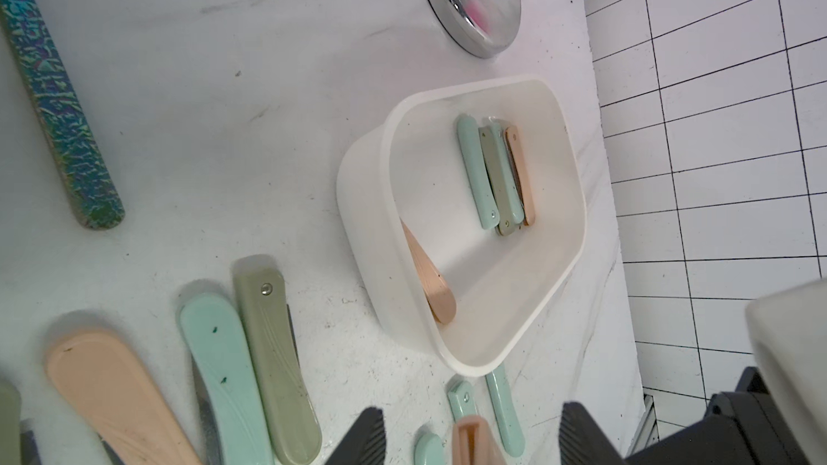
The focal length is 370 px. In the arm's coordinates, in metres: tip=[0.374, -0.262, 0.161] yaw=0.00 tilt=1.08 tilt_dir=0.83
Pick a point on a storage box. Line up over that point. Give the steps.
Storage box: pixel (363, 220)
Spot straight below the gripper: (459, 419)
Gap right in the image ≈ 0.044 m (as if seen from straight overhead; perspective puts the point's pixel left of the landing spot)
Gap up in the image ≈ 0.070 m
Image right, in the arm's axes = (cos(yaw), sin(yaw)) = (cos(0.00), sin(0.00)) = (1.000, 0.000)
Image up, in the arm's axes = (-sin(yaw), cos(yaw)) = (0.000, 1.000)
Move = gap right · image right + gap up · image up = 0.044 · (1.000, 0.000) + 0.070 · (0.000, 1.000) = (0.044, 0.070) m
New position = tip + move = (0.374, -0.262) + (0.044, 0.070) = (0.418, -0.192) m
Length of the move = √(0.044² + 0.070²) = 0.083 m
Lined up to begin with (within 0.02 m)? 0.083 ≥ 0.02, so no
